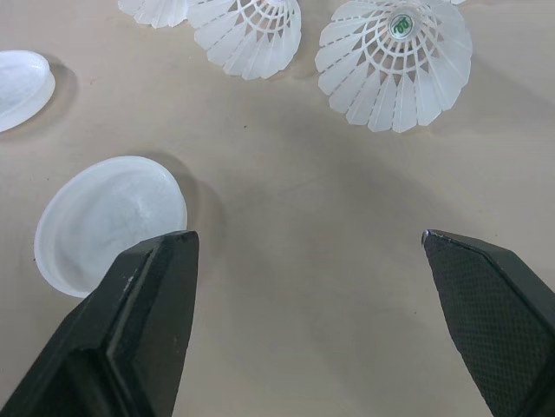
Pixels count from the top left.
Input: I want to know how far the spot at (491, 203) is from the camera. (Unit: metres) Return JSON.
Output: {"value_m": 0.134}
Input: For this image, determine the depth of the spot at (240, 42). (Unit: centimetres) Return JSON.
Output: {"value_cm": 19.8}
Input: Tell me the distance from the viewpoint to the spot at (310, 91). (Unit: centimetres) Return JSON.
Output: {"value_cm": 17.5}
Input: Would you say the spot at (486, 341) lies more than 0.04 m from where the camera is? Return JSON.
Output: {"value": true}
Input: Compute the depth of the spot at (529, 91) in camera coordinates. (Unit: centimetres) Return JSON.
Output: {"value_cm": 15.5}
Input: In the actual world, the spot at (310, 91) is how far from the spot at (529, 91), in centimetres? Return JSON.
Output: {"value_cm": 10.2}
